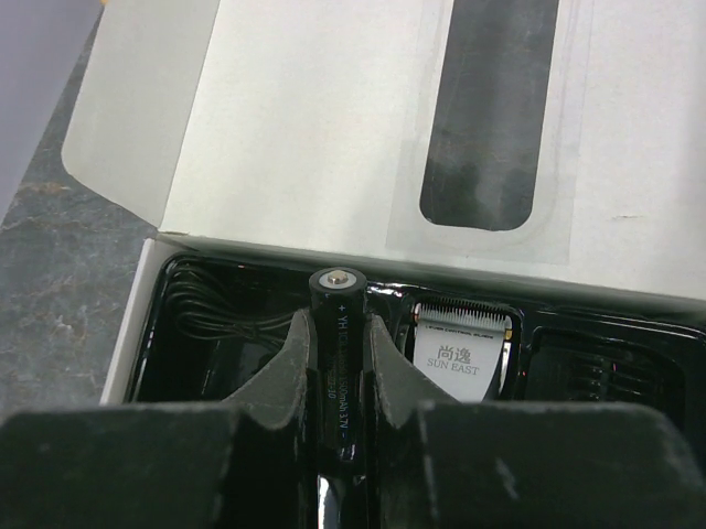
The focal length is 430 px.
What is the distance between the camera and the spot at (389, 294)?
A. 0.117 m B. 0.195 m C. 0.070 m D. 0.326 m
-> B
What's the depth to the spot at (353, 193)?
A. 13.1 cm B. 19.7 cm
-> B
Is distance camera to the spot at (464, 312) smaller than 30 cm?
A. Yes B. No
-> A
